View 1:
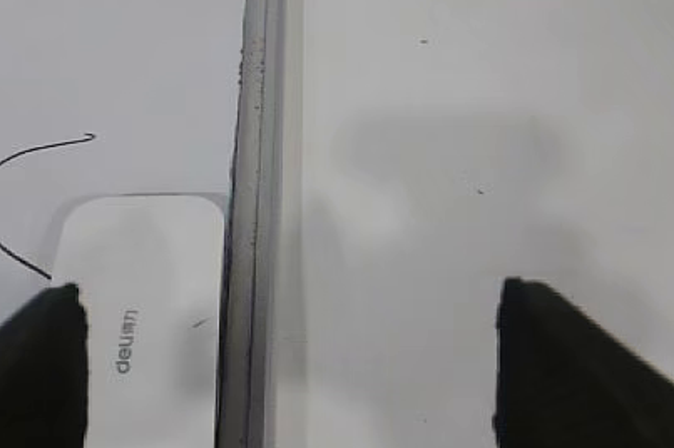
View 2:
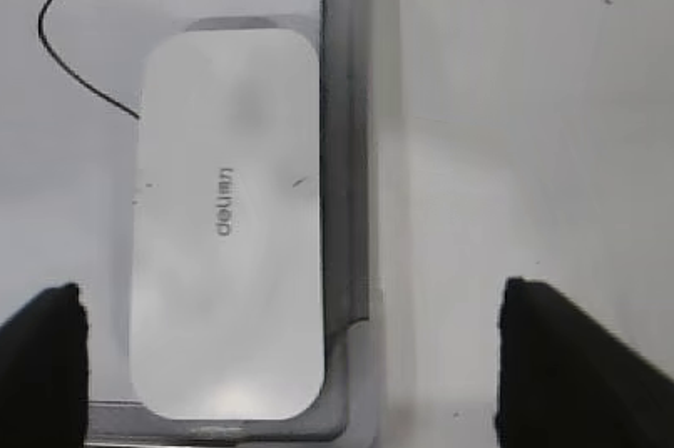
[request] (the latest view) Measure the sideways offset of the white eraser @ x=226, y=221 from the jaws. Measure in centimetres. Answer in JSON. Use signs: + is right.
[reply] {"right_cm": -1.7}
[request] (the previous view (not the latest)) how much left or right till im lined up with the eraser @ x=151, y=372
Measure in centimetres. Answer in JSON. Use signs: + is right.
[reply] {"right_cm": -4.3}
